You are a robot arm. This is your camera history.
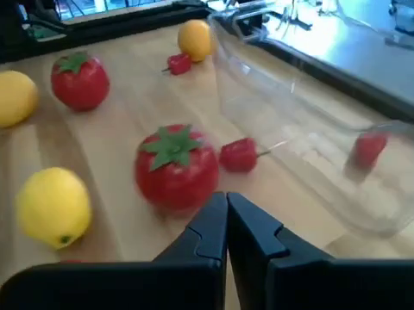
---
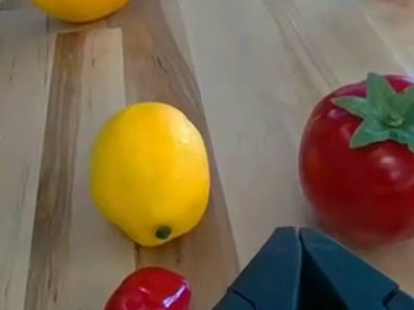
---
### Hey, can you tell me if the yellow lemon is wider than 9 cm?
no

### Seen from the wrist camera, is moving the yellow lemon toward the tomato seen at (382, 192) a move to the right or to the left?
right

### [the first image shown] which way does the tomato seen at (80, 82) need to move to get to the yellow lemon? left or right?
right

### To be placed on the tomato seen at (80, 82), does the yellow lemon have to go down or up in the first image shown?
down

